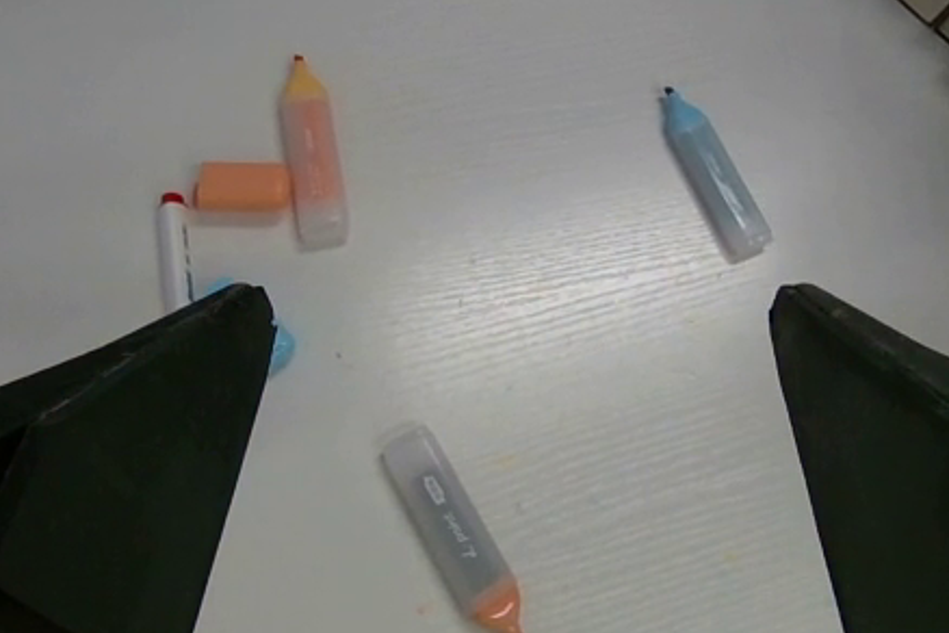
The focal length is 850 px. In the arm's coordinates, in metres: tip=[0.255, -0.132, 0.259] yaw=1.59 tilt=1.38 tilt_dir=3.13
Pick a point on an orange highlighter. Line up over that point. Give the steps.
Orange highlighter: pixel (482, 584)
Where the gripper would land: (431, 505)
Offset right in the image ≈ 0.022 m
Offset up in the image ≈ -0.030 m
Image right, in the arm's axes = (cos(yaw), sin(yaw)) = (cos(1.59), sin(1.59)) = (-0.019, 1.000)
Image up, in the arm's axes = (-sin(yaw), cos(yaw)) = (-1.000, -0.019)
Move = offset right × image right + offset up × image up = 0.022 × (-0.019, 1.000) + (-0.030) × (-1.000, -0.019) = (0.030, 0.023) m
Goal = tip + move = (0.255, -0.132) + (0.030, 0.023) = (0.285, -0.109) m
Length of the move = √(0.030² + 0.023²) = 0.038 m
Already lined up (within 0.02 m)? 0.038 ≥ 0.02, so no
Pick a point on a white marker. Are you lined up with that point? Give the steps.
White marker: pixel (172, 237)
Where the gripper would land: (431, 505)
Offset right in the image ≈ -0.126 m
Offset up in the image ≈ 0.112 m
Image right, in the arm's axes = (cos(yaw), sin(yaw)) = (cos(1.59), sin(1.59)) = (-0.019, 1.000)
Image up, in the arm's axes = (-sin(yaw), cos(yaw)) = (-1.000, -0.019)
Move = offset right × image right + offset up × image up = -0.126 × (-0.019, 1.000) + 0.112 × (-1.000, -0.019) = (-0.110, -0.128) m
Goal = tip + move = (0.255, -0.132) + (-0.110, -0.128) = (0.145, -0.260) m
Length of the move = √((-0.110)² + (-0.128)²) = 0.169 m
Lined up (within 0.02 m)? 0.169 ≥ 0.02, so no
